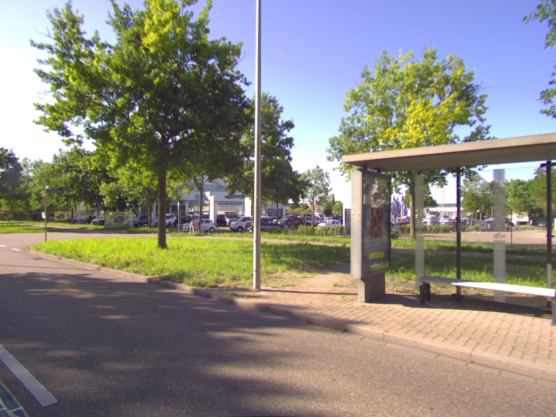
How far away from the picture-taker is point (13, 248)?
1713 cm

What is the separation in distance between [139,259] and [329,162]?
11349mm

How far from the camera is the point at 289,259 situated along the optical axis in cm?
1078

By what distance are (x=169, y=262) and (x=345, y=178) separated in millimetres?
14210

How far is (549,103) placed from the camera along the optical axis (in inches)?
296

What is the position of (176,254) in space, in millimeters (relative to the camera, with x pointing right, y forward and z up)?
(-3742, 12617, -1655)

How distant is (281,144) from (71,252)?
1597 cm

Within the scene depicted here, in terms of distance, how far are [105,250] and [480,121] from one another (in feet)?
62.9

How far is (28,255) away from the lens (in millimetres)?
13897

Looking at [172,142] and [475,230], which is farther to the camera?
[475,230]

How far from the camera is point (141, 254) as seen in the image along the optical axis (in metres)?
11.8

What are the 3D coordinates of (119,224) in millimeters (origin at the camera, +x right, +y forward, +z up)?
(-18527, 39602, -1778)

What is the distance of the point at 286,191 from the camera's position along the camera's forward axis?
24797 mm

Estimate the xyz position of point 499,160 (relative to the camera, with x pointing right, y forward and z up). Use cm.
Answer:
(360, 580, 77)

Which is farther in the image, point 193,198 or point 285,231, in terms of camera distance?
point 193,198

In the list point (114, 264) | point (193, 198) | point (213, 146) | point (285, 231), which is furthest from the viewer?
point (193, 198)

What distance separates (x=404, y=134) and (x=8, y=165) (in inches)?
1686

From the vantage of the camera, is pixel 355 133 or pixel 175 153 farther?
pixel 355 133

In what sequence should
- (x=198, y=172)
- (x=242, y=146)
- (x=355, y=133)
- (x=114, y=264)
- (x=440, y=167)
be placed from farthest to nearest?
(x=355, y=133), (x=198, y=172), (x=242, y=146), (x=114, y=264), (x=440, y=167)

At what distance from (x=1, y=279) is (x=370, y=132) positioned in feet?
45.0

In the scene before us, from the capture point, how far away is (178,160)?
1077 centimetres

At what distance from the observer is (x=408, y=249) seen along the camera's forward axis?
51.1 feet

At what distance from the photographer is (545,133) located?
171 inches
